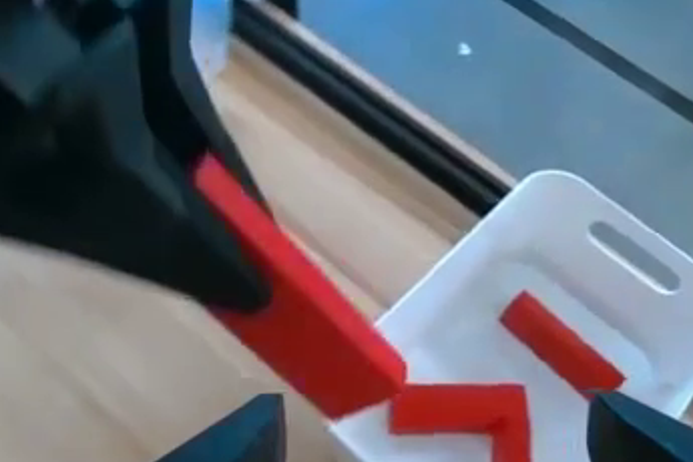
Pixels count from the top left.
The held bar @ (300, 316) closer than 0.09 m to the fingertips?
yes

